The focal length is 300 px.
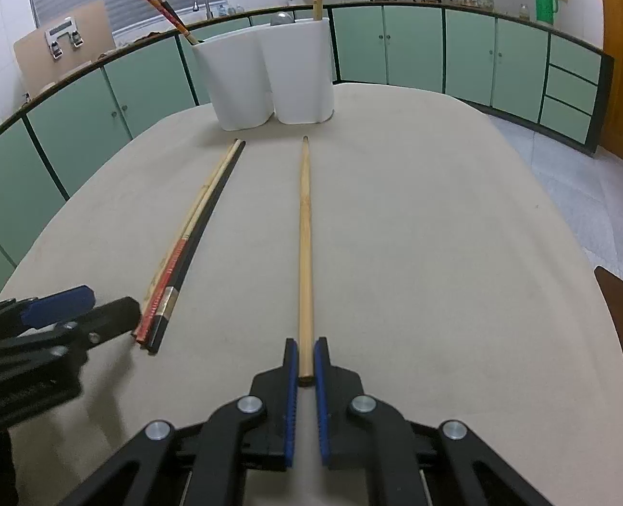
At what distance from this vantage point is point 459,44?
1438 mm

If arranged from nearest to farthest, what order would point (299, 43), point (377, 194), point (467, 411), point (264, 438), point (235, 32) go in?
point (264, 438) → point (467, 411) → point (377, 194) → point (299, 43) → point (235, 32)

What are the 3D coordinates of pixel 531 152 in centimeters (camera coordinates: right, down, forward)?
(123.0, -59.3, 124.2)

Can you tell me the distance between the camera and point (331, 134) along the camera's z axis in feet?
0.942

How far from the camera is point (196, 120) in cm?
40.6

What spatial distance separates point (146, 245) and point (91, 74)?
1422 millimetres

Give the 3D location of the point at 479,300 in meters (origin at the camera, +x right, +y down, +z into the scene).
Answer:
(0.087, 0.023, 0.133)

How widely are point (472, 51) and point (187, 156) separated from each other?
207.4 cm

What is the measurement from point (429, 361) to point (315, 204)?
130 millimetres

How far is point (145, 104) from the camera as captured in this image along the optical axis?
120.5 cm

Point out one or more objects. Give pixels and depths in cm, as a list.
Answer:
- single wooden chopstick (305,241): 17.4 cm
- white two-part holder (273,78): 27.9 cm

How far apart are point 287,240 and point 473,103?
7.186 feet

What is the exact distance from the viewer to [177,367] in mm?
128

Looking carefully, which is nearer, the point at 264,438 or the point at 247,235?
the point at 264,438

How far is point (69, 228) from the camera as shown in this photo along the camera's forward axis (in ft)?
0.837

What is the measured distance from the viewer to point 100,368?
13.0 cm

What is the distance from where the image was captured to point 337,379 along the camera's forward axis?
0.297 ft

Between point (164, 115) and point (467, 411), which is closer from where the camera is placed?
point (467, 411)
